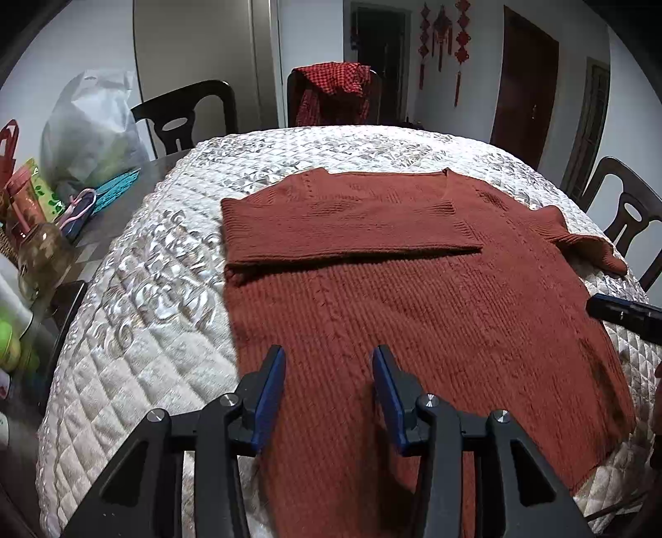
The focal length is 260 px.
Which is farther out, the spot at pixel [445, 305] or the spot at pixel [366, 152]? Answer in JSON.
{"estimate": "spot at pixel [366, 152]"}
Which is farther out, the spot at pixel [361, 462] or the spot at pixel [206, 286]? Answer in JSON.
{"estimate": "spot at pixel [206, 286]"}
Which is farther out, the spot at pixel [184, 274] or the spot at pixel [405, 476]? Answer in JSON.
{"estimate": "spot at pixel [184, 274]"}
what is distance of the spot at pixel [207, 112] to the camera
I need it in cm. Answer in JSON.
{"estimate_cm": 57.9}
What distance separates the spot at pixel [207, 112] from the spot at pixel [361, 462]? I need it in cm. Answer in JSON.
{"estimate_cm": 86.0}
How far apart are the spot at pixel [206, 286] and the spot at pixel [445, 305] in real space, point to point? I need it in cm. Answer in JSON.
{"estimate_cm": 18.3}
